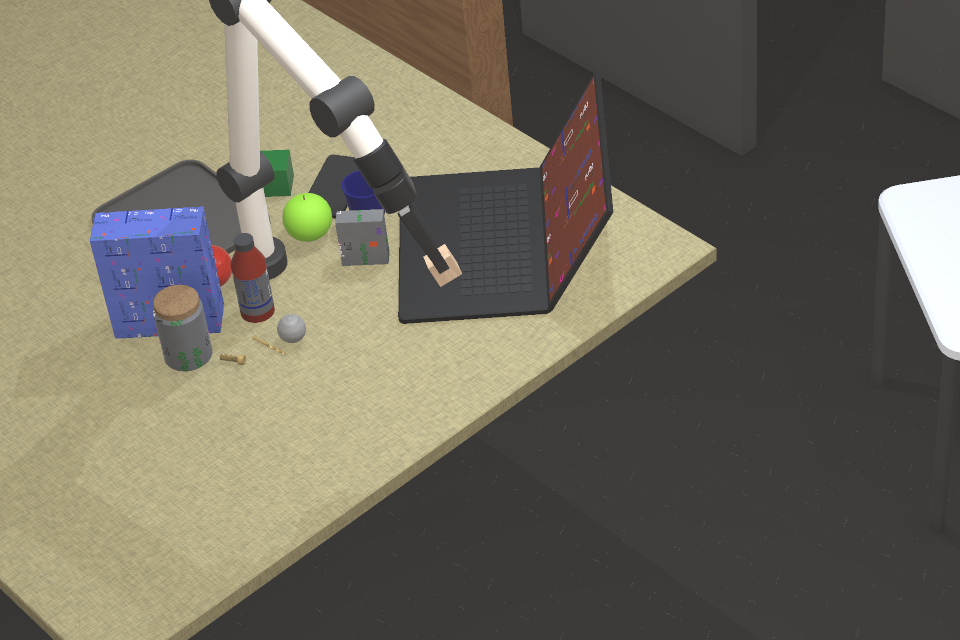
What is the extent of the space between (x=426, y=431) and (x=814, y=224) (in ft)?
5.12

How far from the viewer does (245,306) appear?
3.47 meters

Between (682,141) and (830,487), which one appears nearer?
(830,487)

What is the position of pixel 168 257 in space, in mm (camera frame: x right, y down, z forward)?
(-470, -94, 3372)

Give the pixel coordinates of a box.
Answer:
(362, 237)

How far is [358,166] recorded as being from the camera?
306.9 cm

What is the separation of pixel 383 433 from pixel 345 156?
657 millimetres

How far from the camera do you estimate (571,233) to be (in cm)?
344.0

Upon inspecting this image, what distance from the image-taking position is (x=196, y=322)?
11.032 feet

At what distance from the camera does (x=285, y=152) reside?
12.176 feet

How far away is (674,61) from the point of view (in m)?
4.78

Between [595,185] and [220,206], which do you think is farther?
[220,206]

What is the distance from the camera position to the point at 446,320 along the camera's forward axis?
345.4 centimetres

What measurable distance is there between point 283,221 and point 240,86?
37.3cm

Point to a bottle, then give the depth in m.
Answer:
[251,280], 3.430 m

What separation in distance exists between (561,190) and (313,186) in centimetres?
43.9

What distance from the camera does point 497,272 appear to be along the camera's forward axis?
11.520ft

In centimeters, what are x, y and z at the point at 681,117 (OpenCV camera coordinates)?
(43.9, -44.1, 486.4)

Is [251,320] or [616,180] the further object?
[616,180]
